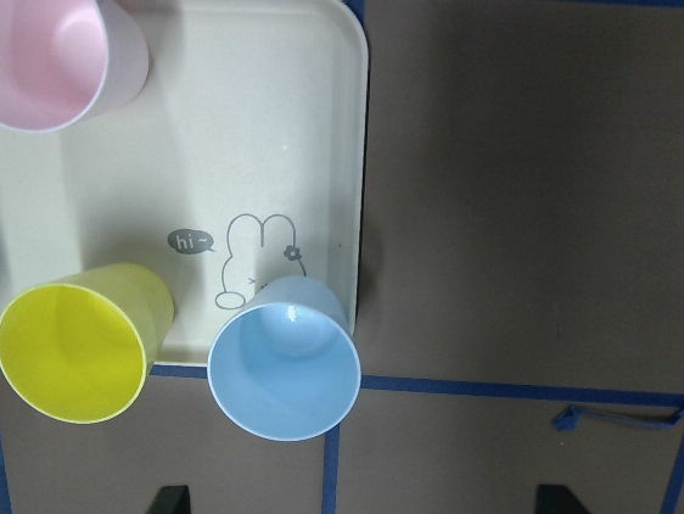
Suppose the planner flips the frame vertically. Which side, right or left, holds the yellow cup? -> left
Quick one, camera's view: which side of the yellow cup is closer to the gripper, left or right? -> right
